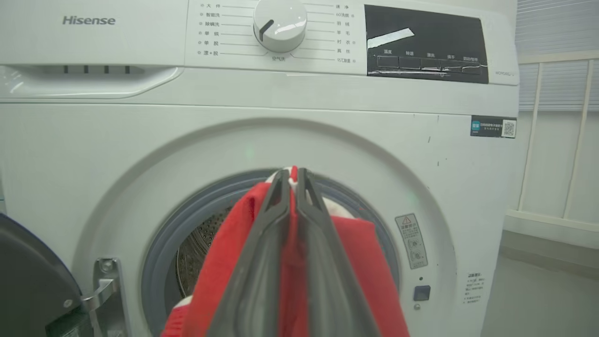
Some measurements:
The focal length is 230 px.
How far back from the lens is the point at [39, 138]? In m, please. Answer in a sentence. The range from the camera to the point at [39, 138] is 0.24 m.
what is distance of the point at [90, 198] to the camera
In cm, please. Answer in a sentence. Looking through the camera, the point at [90, 198] is about 25 cm away.
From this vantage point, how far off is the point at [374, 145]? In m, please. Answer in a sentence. The distance between the lens and the point at [374, 145] is 0.27 m.
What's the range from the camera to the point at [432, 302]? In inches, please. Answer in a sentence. Seen from the camera, the point at [432, 302] lies at a depth of 13 in.
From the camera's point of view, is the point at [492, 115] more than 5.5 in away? yes
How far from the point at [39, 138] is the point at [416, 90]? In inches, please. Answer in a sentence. The distance from the point at [416, 90] to the point at [39, 138] is 17 in.
